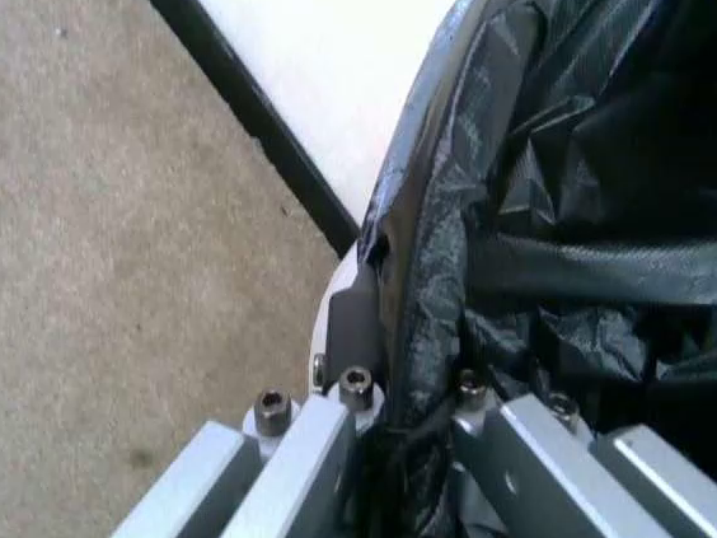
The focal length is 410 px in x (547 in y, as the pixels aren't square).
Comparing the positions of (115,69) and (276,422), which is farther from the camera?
(115,69)

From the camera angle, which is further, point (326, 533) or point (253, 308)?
point (253, 308)

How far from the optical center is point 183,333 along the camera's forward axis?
1.360 ft

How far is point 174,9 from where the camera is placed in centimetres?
51.3

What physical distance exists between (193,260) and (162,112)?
14.3 centimetres

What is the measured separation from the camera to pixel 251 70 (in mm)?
516

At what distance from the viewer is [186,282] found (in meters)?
0.433

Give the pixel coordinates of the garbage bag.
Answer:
(582,188)

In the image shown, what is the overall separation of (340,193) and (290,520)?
0.489m

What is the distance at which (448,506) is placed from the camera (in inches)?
3.75

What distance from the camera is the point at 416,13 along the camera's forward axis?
1.323 ft

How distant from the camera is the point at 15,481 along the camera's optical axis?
0.301 meters

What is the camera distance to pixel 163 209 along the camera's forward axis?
0.442 metres

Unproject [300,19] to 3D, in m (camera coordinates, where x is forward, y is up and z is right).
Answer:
(0.458, 0.206, -0.064)

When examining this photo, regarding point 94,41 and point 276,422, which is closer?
point 276,422

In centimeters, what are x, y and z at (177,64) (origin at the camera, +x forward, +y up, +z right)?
(51.3, 19.2, -22.7)

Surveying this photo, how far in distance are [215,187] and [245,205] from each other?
0.039 meters

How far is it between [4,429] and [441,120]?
1.242 feet
